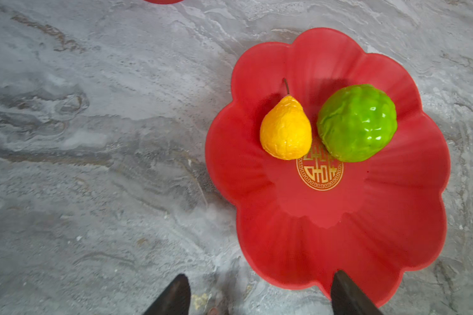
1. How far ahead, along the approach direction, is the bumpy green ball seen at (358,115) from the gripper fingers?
roughly 0.133m
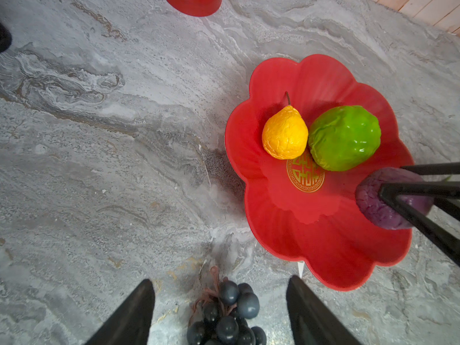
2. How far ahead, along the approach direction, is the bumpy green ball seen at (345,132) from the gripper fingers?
roughly 0.150m
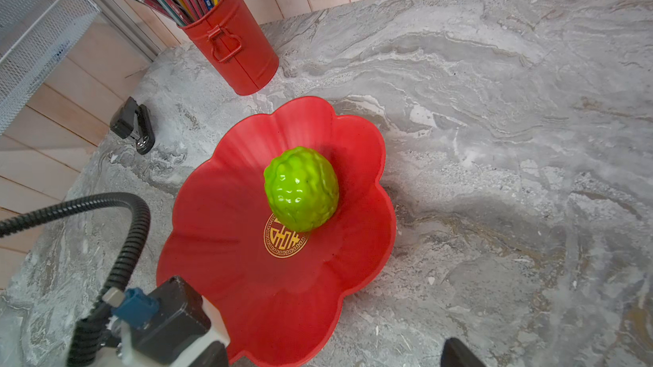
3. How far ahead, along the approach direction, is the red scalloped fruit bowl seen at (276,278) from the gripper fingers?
roughly 0.150m
